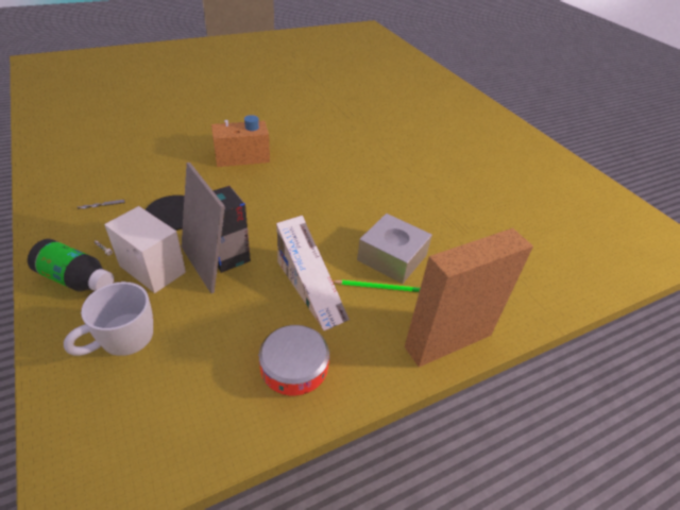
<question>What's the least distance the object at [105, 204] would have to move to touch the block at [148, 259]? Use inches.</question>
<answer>about 5.0 inches</answer>
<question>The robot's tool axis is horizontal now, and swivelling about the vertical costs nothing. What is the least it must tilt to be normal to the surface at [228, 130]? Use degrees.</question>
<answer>about 89°</answer>
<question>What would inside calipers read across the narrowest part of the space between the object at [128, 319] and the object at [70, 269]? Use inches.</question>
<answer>about 1.5 inches</answer>
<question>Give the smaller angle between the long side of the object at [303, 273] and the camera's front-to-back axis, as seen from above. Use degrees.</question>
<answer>about 34°</answer>
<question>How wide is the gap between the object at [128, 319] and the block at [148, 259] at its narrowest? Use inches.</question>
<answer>about 1.5 inches</answer>
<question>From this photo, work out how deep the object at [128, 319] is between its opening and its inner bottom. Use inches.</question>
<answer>about 2.1 inches</answer>
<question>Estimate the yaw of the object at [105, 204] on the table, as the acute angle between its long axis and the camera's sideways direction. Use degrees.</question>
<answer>about 20°</answer>
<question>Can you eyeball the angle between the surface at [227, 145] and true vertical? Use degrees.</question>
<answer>about 0°</answer>
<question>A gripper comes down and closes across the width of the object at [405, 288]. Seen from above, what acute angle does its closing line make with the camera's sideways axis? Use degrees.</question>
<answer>about 89°</answer>
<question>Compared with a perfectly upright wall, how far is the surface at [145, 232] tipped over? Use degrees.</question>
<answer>about 90°</answer>
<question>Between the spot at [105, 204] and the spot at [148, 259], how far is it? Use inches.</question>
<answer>about 9.3 inches</answer>
